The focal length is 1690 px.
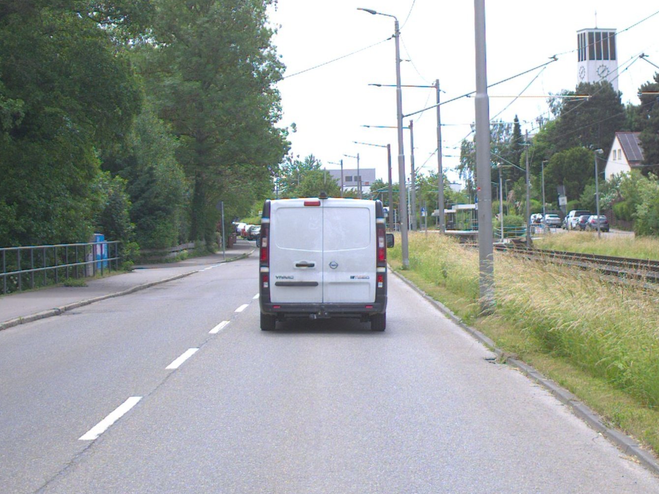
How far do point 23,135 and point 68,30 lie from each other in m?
7.79

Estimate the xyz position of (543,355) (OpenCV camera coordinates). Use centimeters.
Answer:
(243, 123, 1908)

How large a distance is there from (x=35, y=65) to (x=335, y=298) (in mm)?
24212

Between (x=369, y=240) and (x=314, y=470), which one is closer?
(x=314, y=470)

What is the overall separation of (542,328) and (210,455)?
28.6 ft

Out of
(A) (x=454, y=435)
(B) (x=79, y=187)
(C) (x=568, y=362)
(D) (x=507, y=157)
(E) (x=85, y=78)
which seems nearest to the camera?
(A) (x=454, y=435)

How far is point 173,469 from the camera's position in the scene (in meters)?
10.8

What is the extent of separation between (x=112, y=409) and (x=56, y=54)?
3283 cm

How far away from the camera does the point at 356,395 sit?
1542cm

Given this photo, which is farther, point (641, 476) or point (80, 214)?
point (80, 214)

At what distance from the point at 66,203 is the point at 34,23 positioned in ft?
20.1

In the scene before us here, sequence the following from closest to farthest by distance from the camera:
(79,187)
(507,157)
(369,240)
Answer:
(369,240), (507,157), (79,187)

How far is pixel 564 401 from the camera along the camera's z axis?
49.2ft

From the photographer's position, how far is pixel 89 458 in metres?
11.2

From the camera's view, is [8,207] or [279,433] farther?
[8,207]

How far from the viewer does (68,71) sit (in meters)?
45.9

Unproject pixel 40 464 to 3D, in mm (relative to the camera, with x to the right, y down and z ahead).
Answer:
(-1904, 1425, 11146)

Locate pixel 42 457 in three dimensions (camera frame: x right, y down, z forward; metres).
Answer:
(-1.94, 1.42, 11.44)

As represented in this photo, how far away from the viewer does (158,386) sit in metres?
16.5

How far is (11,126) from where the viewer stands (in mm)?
51654

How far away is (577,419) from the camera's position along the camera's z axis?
13758mm

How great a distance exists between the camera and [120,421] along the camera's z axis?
13.5 metres

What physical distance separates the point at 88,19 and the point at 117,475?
41.5 metres
